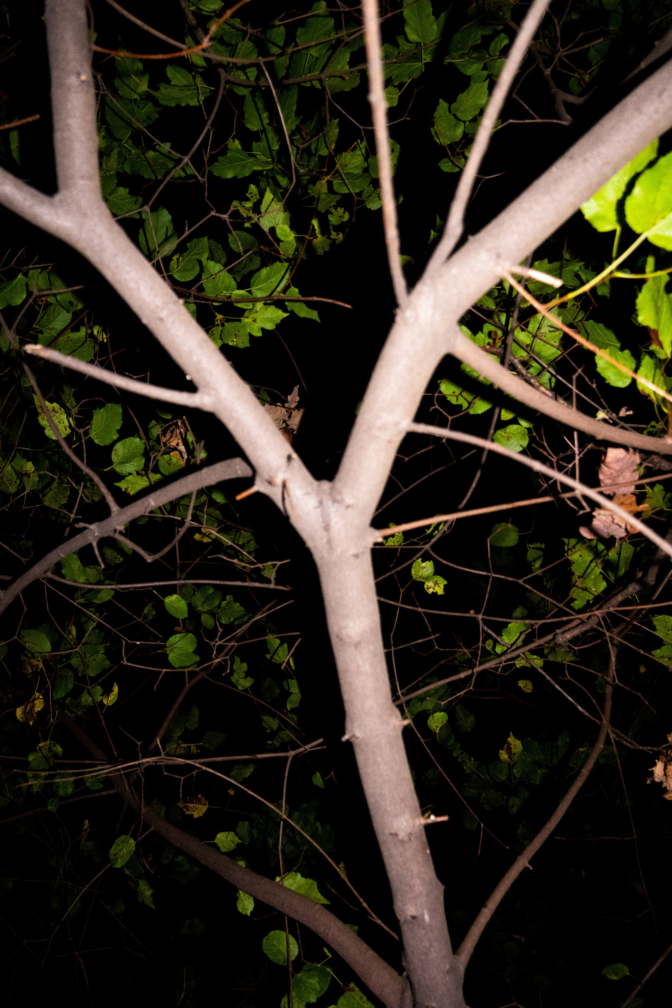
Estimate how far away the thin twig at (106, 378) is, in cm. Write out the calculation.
Edges: (25, 350), (211, 406)
Physical size ≈ 24.1 cm
Size in pixels = √((211 - 25)² + (406 - 350)²) = 194 px
Focal length ≈ 640 px
Distance from the camera = focal length × physical size / size in pixels = 640 × 24.1 / 194 = 79.5 cm
